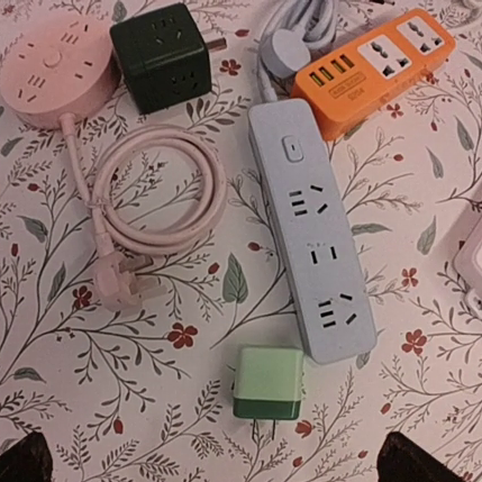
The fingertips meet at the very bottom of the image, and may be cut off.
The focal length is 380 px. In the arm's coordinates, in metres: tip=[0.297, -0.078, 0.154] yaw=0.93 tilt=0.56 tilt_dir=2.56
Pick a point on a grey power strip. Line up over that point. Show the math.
Grey power strip: pixel (312, 230)
Going straight down, the gripper lands at: (223, 373)
Gap right in the picture ~ 0.054 m
Gap up in the picture ~ 0.089 m
Picture right, in the arm's axes = (cos(yaw), sin(yaw)) = (cos(0.93), sin(0.93)) = (0.598, 0.802)
Picture up, in the arm's axes = (-sin(yaw), cos(yaw)) = (-0.802, 0.598)
Move = gap right * picture right + gap up * picture up = 0.054 * (0.598, 0.802) + 0.089 * (-0.802, 0.598) = (-0.039, 0.097) m
New position = tip + move = (0.297, -0.078) + (-0.039, 0.097) = (0.258, 0.019) m
Distance to move = sqrt((-0.039)**2 + 0.097**2) = 0.105 m
Lined up to begin with (within 0.02 m)? 0.105 >= 0.02, so no
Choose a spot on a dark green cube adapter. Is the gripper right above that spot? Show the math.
Dark green cube adapter: pixel (161, 47)
Going straight down, the gripper lands at: (223, 373)
Gap right in the picture ~ -0.039 m
Gap up in the picture ~ 0.208 m
Picture right, in the arm's axes = (cos(yaw), sin(yaw)) = (cos(0.93), sin(0.93)) = (0.598, 0.802)
Picture up, in the arm's axes = (-sin(yaw), cos(yaw)) = (-0.802, 0.598)
Move = gap right * picture right + gap up * picture up = -0.039 * (0.598, 0.802) + 0.208 * (-0.802, 0.598) = (-0.190, 0.093) m
New position = tip + move = (0.297, -0.078) + (-0.190, 0.093) = (0.107, 0.015) m
Distance to move = sqrt((-0.190)**2 + 0.093**2) = 0.212 m
Lined up (within 0.02 m)? 0.212 >= 0.02, so no
